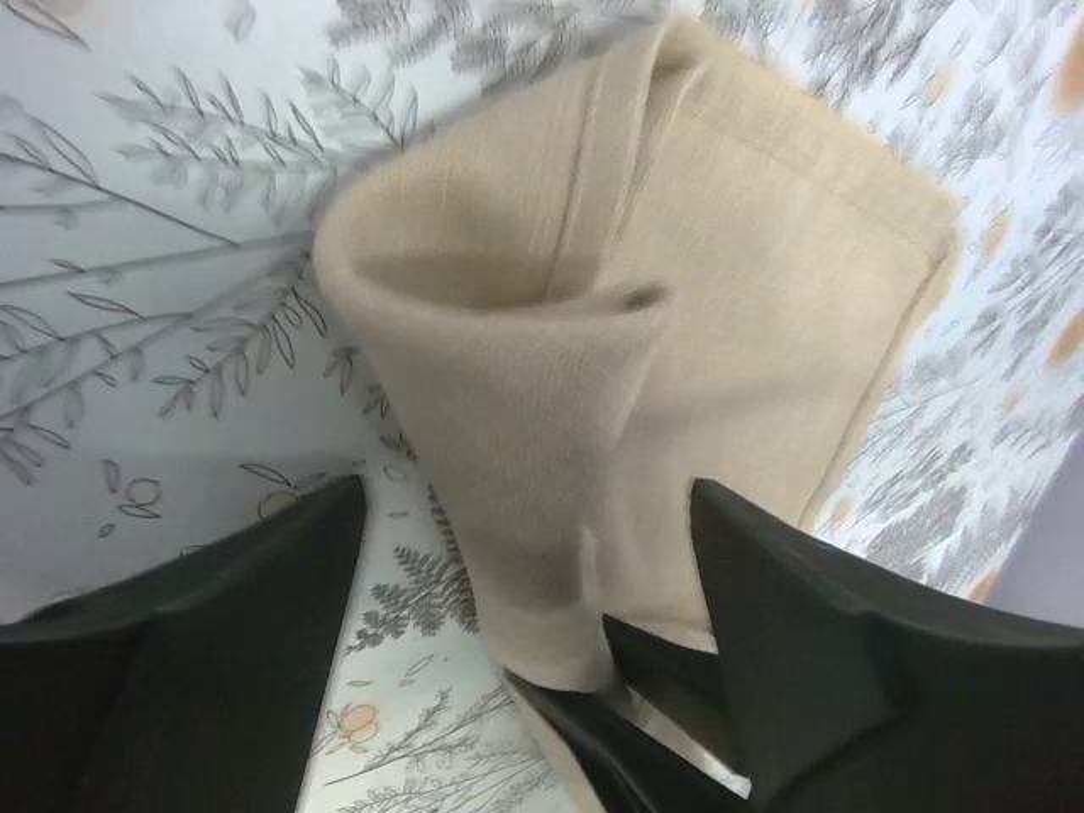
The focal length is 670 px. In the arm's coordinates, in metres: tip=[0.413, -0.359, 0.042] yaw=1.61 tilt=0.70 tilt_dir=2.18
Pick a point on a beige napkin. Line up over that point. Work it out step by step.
Beige napkin: pixel (649, 278)
Going straight down, the gripper lands at: (522, 493)
Offset right in the image ≈ 0.051 m
Offset up in the image ≈ 0.034 m
Image right, in the arm's axes = (cos(yaw), sin(yaw)) = (cos(1.61), sin(1.61)) = (-0.039, 0.999)
Image up, in the arm's axes = (-sin(yaw), cos(yaw)) = (-0.999, -0.039)
Move = offset right * image right + offset up * image up = 0.051 * (-0.039, 0.999) + 0.034 * (-0.999, -0.039) = (-0.036, 0.050) m
Target = tip + move = (0.413, -0.359) + (-0.036, 0.050) = (0.377, -0.309) m
Length of the move = sqrt((-0.036)^2 + 0.050^2) = 0.062 m
Lined up before moving (within 0.02 m)? 0.062 >= 0.02, so no
